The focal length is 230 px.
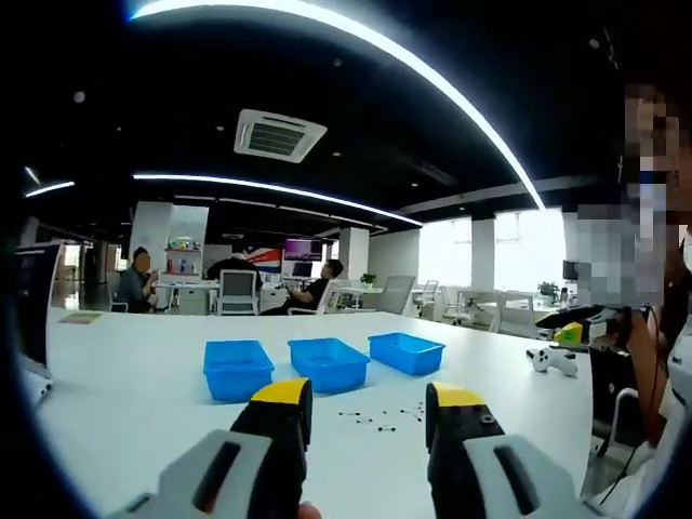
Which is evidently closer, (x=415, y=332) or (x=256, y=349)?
(x=256, y=349)

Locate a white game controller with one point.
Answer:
[554,360]

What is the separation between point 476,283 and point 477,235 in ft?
3.34

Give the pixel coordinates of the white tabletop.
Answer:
(130, 378)

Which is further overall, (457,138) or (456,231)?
(456,231)

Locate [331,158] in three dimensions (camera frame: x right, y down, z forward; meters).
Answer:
(-0.443, -1.716, 2.888)

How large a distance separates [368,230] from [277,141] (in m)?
3.47

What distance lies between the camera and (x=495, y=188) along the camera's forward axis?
11.012 feet

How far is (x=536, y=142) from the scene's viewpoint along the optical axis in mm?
1805

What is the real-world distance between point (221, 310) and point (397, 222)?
166.84 inches

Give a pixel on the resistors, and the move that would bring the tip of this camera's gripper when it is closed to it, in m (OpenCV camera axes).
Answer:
[384,412], offset (0.036, 0.157, 0.190)

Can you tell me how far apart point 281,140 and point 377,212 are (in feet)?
9.13

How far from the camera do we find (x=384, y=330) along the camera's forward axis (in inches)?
36.90

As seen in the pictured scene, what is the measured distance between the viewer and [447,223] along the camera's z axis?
190.35 inches

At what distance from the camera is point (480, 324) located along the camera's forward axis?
12.452 ft

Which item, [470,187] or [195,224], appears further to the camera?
[470,187]

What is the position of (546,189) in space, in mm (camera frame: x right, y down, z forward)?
(2998, -1469, 2607)

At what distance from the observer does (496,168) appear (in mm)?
2712

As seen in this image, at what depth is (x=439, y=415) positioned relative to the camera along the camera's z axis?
76mm

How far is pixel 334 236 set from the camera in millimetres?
5363
